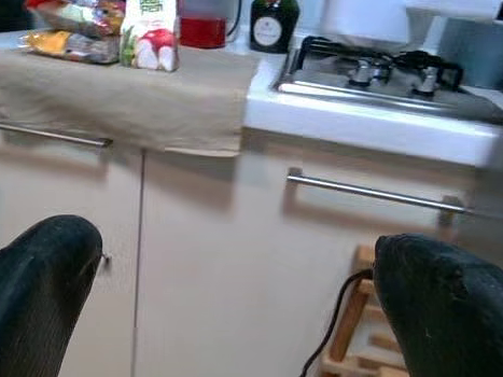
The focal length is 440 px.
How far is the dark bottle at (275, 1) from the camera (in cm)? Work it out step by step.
Physical size ≈ 9.0 cm
Opposite edges: (254, 1), (298, 3)
Apparent size = √((298 - 254)² + (3 - 1)²) = 44 px
Depth = focal length × physical size / apparent size = 440 × 9.0 / 44 = 90.0 cm
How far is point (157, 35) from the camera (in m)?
0.559
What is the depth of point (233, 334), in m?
0.658
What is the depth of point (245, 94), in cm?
49.9
